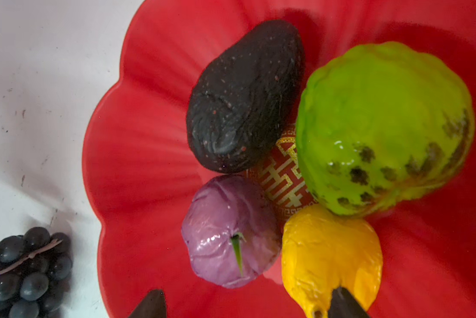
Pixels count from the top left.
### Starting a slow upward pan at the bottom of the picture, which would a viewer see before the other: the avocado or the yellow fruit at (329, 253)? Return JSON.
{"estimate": "the yellow fruit"}

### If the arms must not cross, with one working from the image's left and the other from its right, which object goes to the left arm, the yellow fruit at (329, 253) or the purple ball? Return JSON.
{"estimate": "the purple ball"}

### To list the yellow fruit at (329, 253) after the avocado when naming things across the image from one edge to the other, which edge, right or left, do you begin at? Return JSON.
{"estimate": "left"}

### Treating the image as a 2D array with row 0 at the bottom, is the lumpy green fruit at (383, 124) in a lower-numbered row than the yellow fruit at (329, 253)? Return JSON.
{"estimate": "no"}

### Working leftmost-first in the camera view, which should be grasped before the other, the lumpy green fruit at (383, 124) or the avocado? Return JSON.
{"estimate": "the avocado"}

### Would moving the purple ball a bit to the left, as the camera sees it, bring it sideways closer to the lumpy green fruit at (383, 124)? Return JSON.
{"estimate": "no"}

